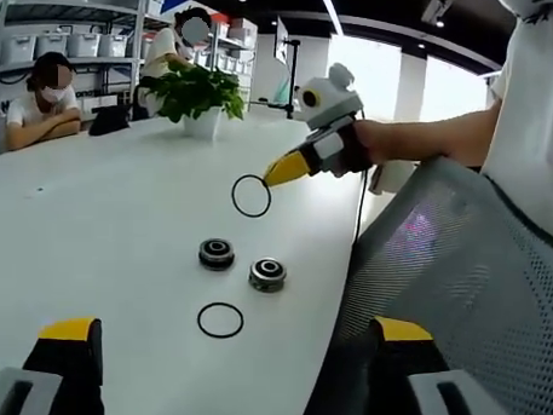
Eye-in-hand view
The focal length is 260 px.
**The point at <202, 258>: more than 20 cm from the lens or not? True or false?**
true

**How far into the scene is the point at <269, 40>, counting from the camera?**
520.9 cm

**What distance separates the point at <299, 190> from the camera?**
56.6 cm

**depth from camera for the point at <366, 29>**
430.5 cm

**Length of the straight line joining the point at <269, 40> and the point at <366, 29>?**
232.6 cm

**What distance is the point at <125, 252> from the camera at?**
27.8 cm

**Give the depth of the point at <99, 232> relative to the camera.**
30.0 cm

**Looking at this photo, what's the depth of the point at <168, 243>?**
31.5 cm

